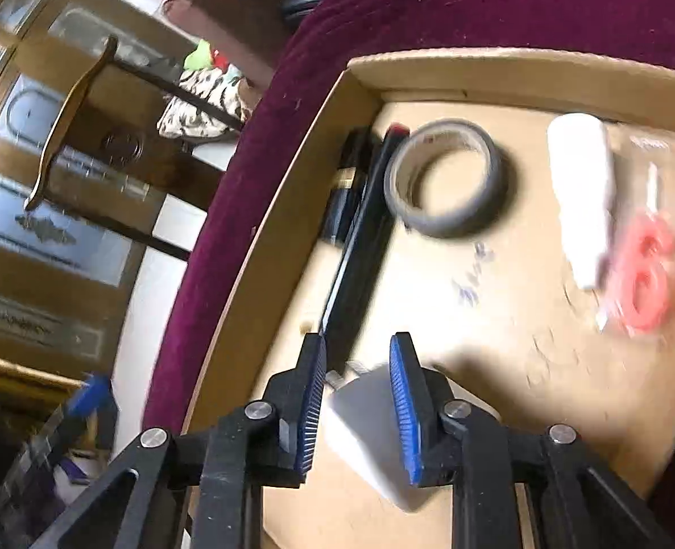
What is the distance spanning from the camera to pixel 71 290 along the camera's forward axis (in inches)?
87.08

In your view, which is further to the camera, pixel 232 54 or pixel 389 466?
pixel 232 54

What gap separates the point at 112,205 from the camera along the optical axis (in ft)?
7.608

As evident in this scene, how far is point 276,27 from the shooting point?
1027 millimetres

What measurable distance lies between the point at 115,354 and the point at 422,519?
3.196 m

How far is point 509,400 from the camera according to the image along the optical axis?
116 millimetres

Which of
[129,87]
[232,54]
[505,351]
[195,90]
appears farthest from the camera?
[129,87]

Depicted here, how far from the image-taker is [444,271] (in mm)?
149

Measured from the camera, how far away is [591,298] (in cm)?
10.3

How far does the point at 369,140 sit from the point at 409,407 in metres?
0.158

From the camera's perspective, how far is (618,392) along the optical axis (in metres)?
0.089

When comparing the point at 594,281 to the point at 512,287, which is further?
the point at 512,287

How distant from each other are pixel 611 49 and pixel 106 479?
0.253 meters

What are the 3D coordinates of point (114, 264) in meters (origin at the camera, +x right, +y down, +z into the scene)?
(-1.826, -0.052, 2.449)

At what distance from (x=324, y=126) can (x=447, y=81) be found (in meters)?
0.078

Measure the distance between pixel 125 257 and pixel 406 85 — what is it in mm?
2933

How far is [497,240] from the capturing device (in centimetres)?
13.5

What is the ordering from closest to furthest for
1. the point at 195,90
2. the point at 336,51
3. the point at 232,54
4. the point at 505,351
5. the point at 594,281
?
the point at 594,281
the point at 505,351
the point at 336,51
the point at 232,54
the point at 195,90

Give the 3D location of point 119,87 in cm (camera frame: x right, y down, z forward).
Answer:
(-175.1, -142.5, 207.2)

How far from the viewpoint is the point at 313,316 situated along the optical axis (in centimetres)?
19.3

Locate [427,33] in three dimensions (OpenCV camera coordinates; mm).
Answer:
(61, -165, 193)

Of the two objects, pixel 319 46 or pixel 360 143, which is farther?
pixel 319 46

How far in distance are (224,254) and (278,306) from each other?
0.283 ft
